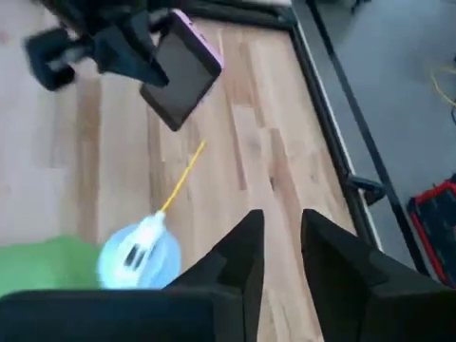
How far is the thin yellow straw displaced sideways from the gripper fingers?
(A) 4 in to the right (B) 4 in to the left
B
The gripper needs to line up with the phone; what side-to-side move does that take?
(A) 3 in to the right (B) 3 in to the left
B
What advance is still needed to bring the fingertips level with the thin yellow straw?
(A) 16 in (B) 4 in (C) 8 in
A
gripper cam: up or down to line up with the phone?
(A) up (B) down
A
How much further along its pointing direction must the tool tip go to reach the level of the phone?
(A) 11 in (B) 4 in (C) 6 in
A
